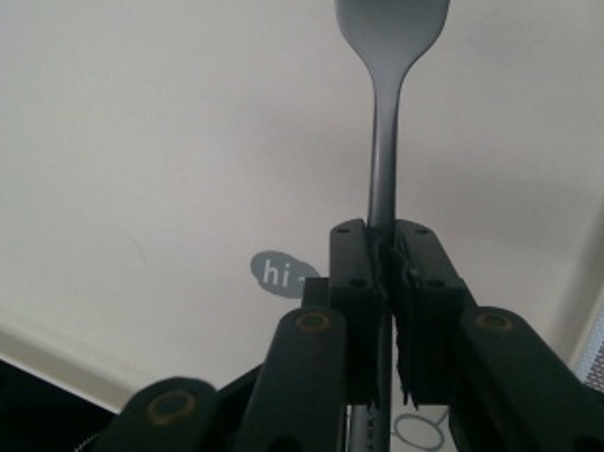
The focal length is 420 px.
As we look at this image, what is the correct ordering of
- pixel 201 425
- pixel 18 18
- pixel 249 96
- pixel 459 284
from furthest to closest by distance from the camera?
1. pixel 18 18
2. pixel 249 96
3. pixel 459 284
4. pixel 201 425

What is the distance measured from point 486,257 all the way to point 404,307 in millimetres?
93

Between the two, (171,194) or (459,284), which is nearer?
(459,284)

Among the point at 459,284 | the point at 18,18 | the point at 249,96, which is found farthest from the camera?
the point at 18,18

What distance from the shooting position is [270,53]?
17.8cm

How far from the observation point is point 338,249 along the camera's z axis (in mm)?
91

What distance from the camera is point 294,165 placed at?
0.588 ft

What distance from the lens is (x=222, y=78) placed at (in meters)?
0.19

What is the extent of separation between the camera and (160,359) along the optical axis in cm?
21.0

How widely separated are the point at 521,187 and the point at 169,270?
0.514 feet

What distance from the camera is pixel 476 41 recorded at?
0.15m

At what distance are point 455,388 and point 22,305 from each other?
0.23 meters

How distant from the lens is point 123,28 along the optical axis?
19.8 cm

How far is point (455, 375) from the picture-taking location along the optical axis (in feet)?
0.24

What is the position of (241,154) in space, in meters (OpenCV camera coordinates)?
(-0.025, -0.031, 0.186)

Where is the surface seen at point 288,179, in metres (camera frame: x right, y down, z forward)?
(-0.005, -0.020, 0.181)

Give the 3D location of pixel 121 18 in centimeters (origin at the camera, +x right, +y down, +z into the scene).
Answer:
(-8.1, -9.4, 19.8)

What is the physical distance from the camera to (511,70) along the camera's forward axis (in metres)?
0.15

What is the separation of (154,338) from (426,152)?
0.15 meters

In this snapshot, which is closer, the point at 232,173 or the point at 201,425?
the point at 201,425

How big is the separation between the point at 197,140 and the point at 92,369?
12.5 cm

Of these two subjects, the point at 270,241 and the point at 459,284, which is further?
the point at 270,241

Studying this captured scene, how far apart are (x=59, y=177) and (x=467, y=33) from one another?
197 millimetres
